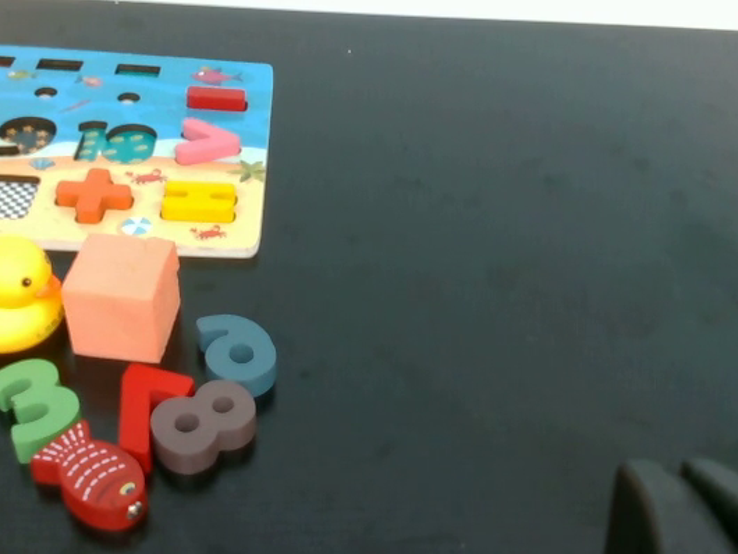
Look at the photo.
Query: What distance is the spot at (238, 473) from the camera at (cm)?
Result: 25.4
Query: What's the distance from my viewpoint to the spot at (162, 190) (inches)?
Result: 13.7
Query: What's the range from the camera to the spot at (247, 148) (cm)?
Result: 38.1
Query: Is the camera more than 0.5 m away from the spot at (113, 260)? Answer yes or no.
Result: no
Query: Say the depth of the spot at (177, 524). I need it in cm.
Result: 23.9
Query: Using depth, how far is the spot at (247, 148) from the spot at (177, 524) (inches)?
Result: 7.5
